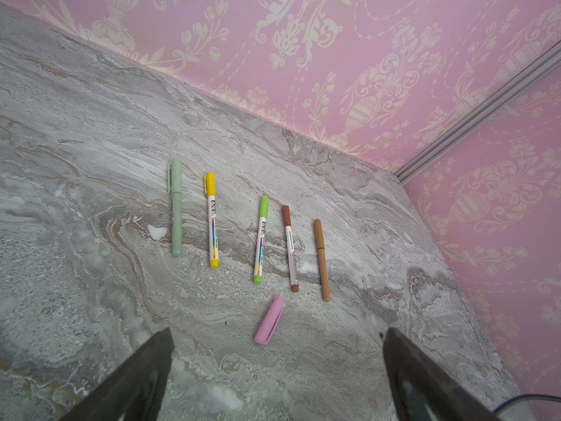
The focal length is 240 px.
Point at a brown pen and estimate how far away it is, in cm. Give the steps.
Position in the image: (316, 224)
Opposite edges: (317, 219), (326, 301)
Size in pixels = √((326 − 317)² + (301 − 219)²) = 82 px
Physical size ≈ 13.7 cm
Depth = focal length × physical size ÷ size in pixels = 240 × 13.7 ÷ 82 = 40.1 cm
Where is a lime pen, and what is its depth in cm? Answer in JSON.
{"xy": [265, 199], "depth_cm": 39.4}
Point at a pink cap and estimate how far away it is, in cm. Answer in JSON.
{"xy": [265, 331], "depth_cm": 27.2}
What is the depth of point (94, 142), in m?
0.300
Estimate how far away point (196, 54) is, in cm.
46.2
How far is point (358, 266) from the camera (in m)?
0.442
